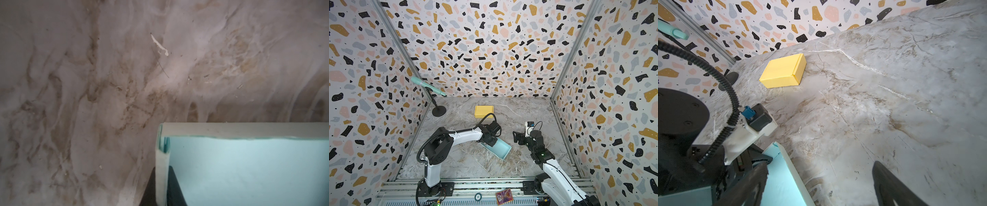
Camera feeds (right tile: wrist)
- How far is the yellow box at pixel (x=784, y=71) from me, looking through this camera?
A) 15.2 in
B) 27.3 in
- A
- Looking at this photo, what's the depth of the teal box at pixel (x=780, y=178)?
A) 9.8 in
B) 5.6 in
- A
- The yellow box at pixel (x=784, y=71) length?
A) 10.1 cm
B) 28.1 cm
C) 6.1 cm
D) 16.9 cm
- D
